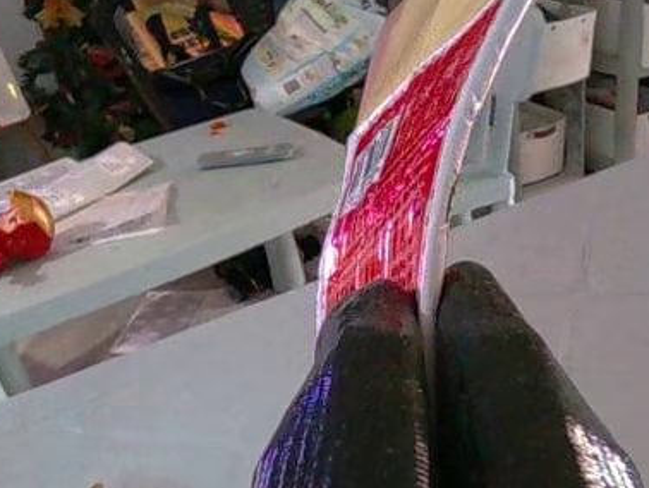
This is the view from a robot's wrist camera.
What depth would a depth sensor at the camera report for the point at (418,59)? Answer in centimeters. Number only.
14.8
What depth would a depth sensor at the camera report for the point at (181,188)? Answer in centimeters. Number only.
118.0
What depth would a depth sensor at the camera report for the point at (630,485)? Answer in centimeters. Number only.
6.3
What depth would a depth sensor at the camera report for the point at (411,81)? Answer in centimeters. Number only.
14.3
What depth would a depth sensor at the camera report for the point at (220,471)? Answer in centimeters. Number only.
25.8
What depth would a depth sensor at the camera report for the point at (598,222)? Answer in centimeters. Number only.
38.9
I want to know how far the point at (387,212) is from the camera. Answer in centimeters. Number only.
12.3
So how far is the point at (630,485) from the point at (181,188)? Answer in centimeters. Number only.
115.4
